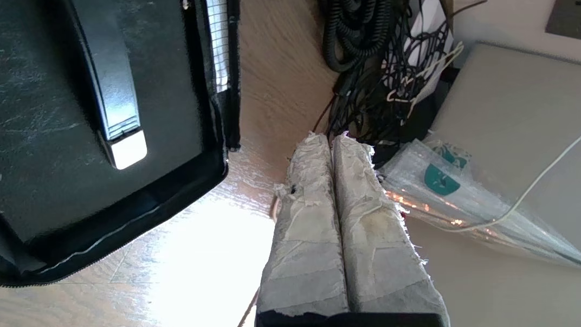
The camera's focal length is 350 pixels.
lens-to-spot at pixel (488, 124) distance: 92.5 centimetres
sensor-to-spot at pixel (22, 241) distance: 22.5 centimetres
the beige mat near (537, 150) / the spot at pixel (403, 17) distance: 48.0 centimetres
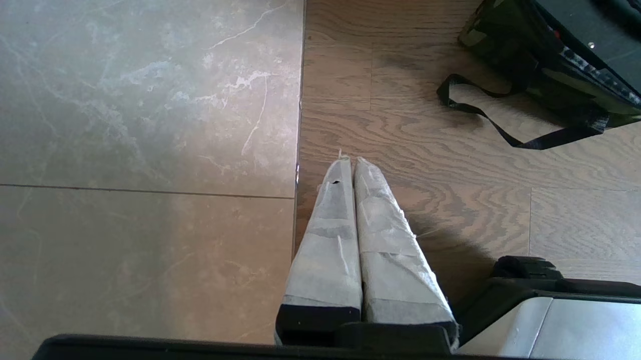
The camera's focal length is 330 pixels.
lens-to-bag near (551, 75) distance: 48.9 centimetres
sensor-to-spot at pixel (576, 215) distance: 60.5 centimetres
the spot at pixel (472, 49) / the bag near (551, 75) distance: 15.7 centimetres
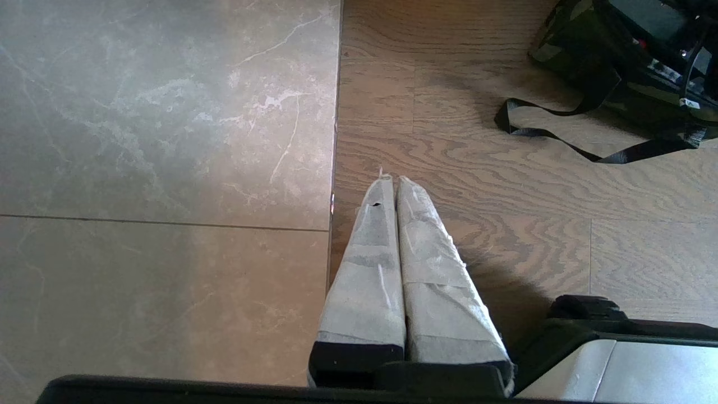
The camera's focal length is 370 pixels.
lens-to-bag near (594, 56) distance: 52.0 centimetres
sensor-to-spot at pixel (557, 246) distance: 61.2 centimetres
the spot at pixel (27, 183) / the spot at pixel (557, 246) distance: 91.7 centimetres
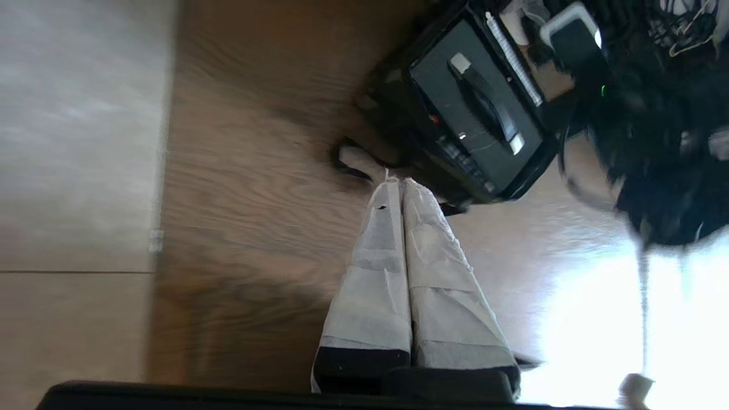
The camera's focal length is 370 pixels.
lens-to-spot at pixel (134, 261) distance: 52.1 centimetres
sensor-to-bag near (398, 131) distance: 62.0 centimetres
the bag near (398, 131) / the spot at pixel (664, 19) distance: 85.7 centimetres
